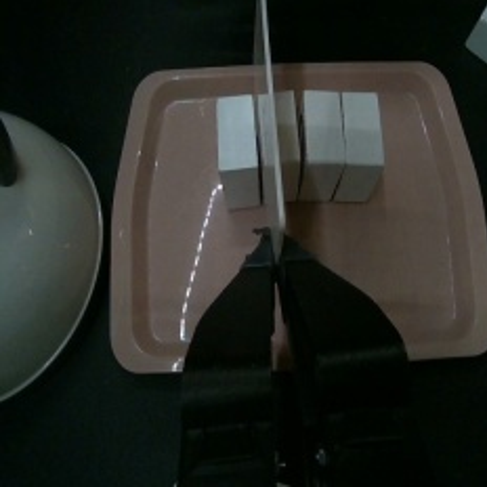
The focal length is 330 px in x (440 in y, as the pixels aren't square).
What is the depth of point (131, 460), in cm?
17.0
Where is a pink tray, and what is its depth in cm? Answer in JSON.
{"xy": [441, 244], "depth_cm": 19.7}
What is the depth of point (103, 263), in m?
0.19
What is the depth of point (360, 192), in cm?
19.1
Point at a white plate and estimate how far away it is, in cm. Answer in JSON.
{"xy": [32, 265], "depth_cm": 15.5}
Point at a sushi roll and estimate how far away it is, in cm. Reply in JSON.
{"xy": [336, 143], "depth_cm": 17.1}
